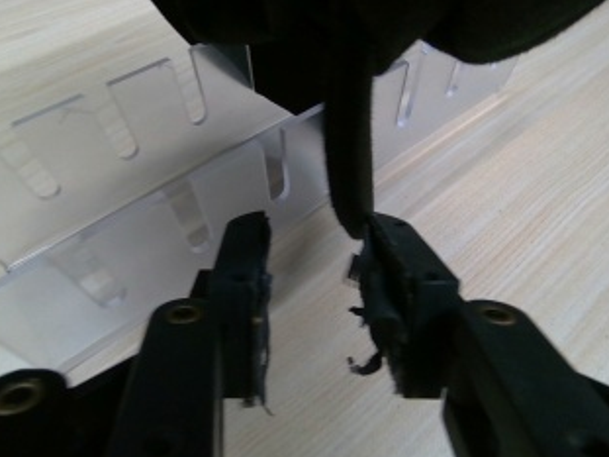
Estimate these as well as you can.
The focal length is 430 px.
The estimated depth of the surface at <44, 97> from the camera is 0.27 m.
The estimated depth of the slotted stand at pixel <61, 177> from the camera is 0.18 m.
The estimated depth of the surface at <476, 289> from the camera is 0.20 m.
